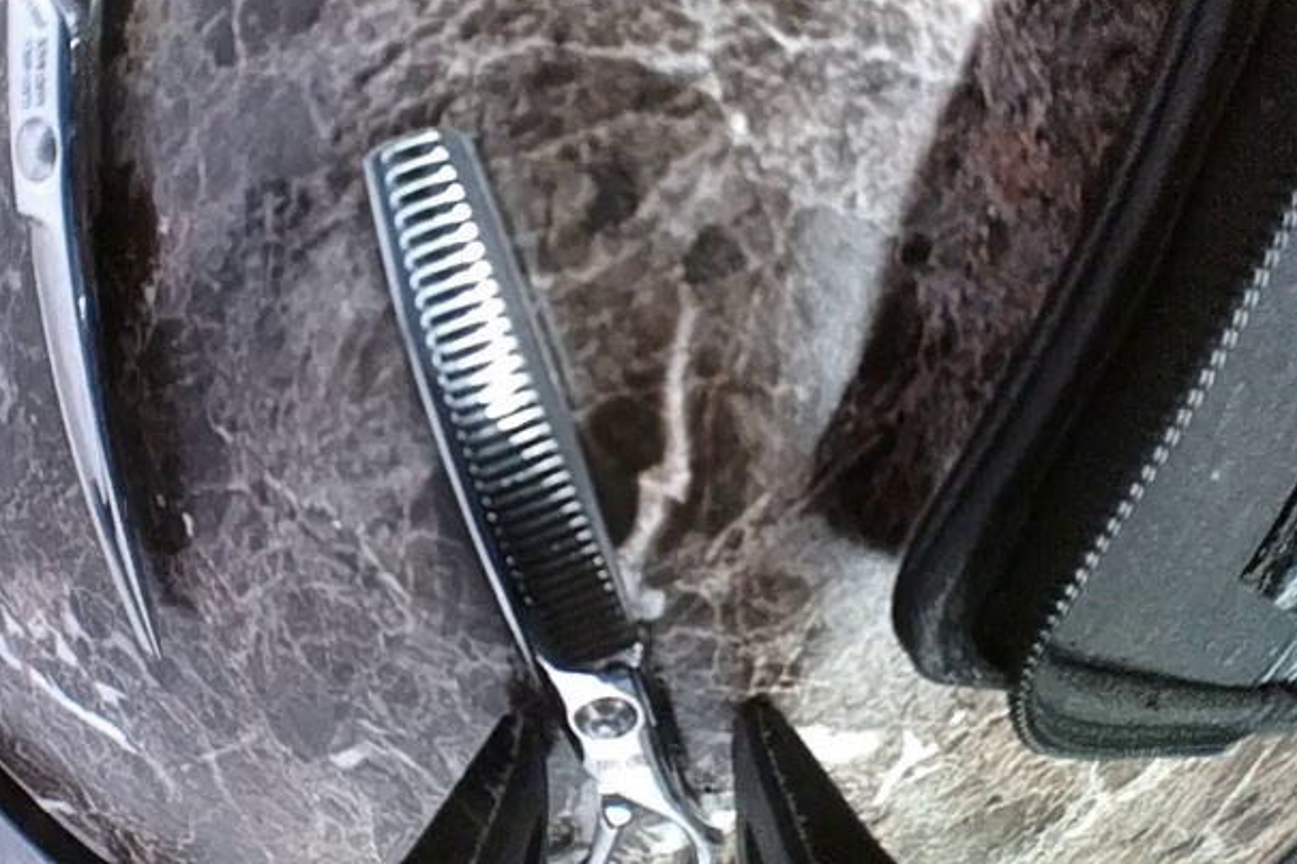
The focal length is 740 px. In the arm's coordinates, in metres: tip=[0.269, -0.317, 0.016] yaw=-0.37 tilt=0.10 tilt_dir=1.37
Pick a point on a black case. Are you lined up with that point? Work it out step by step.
Black case: pixel (1117, 562)
Where the gripper would land: (642, 741)
Offset right in the picture ≈ 0.057 m
Offset up in the picture ≈ 0.034 m
Picture right, in the arm's axes = (cos(yaw), sin(yaw)) = (cos(-0.37), sin(-0.37)) = (0.932, -0.362)
Picture up, in the arm's axes = (-sin(yaw), cos(yaw)) = (0.362, 0.932)
Move = offset right × picture right + offset up × picture up = 0.057 × (0.932, -0.362) + 0.034 × (0.362, 0.932) = (0.065, 0.011) m
New position = tip + move = (0.269, -0.317) + (0.065, 0.011) = (0.334, -0.306) m
Distance to move = √(0.065² + 0.011²) = 0.066 m
Lined up (within 0.02 m)? 0.066 ≥ 0.02, so no
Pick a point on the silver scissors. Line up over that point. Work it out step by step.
Silver scissors: pixel (54, 5)
Where the gripper would land: (642, 741)
Offset right in the picture ≈ -0.061 m
Offset up in the picture ≈ 0.100 m
Picture right, in the arm's axes = (cos(yaw), sin(yaw)) = (cos(-0.37), sin(-0.37)) = (0.932, -0.362)
Picture up, in the arm's axes = (-sin(yaw), cos(yaw)) = (0.362, 0.932)
Move = offset right × picture right + offset up × picture up = -0.061 × (0.932, -0.362) + 0.100 × (0.362, 0.932) = (-0.021, 0.115) m
New position = tip + move = (0.269, -0.317) + (-0.021, 0.115) = (0.248, -0.202) m
Distance to move = √((-0.021)² + 0.115²) = 0.117 m
Already lined up (within 0.02 m)? 0.117 ≥ 0.02, so no
